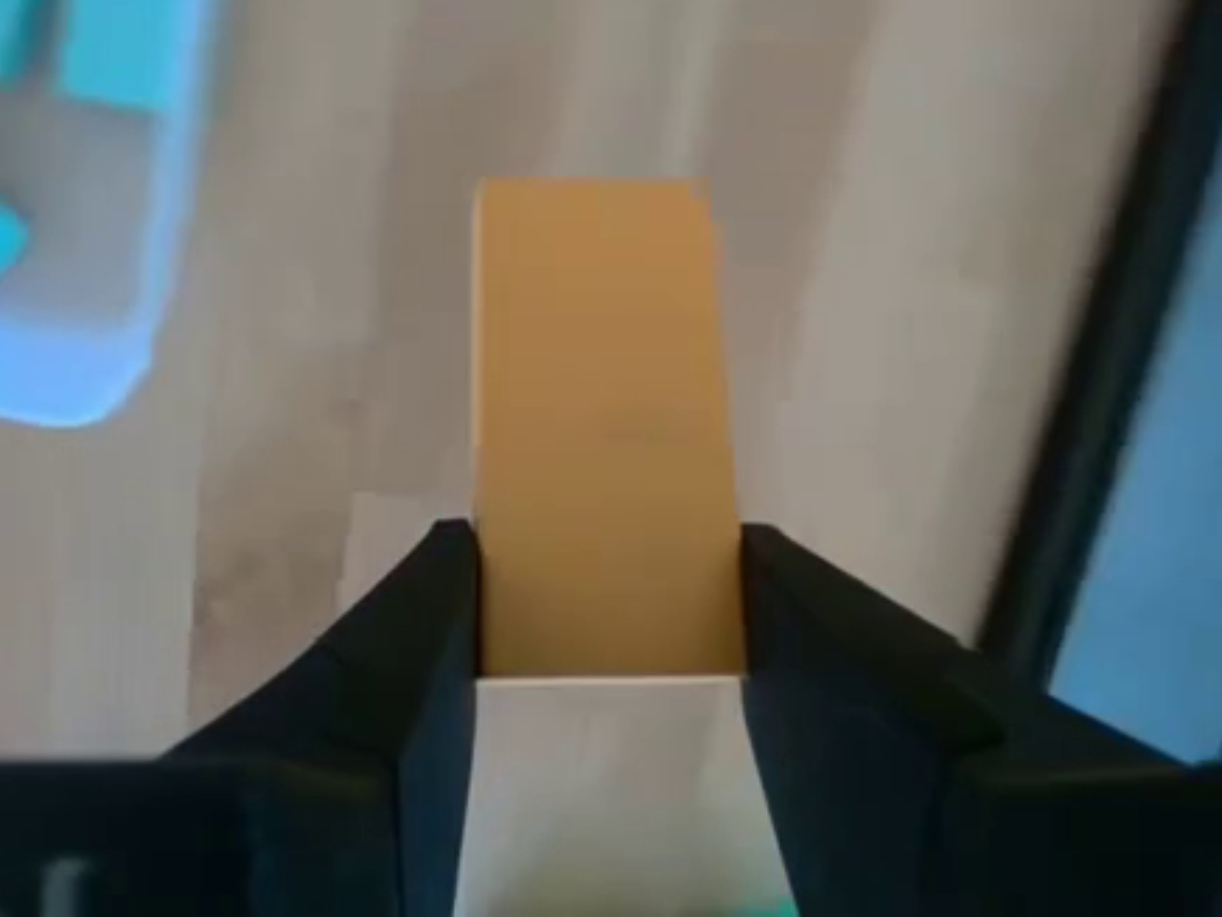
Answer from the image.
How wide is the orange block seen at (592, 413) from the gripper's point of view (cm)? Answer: 2.9 cm
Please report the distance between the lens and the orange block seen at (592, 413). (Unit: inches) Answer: 4.0 in
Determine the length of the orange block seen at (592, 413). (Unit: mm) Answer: 59 mm
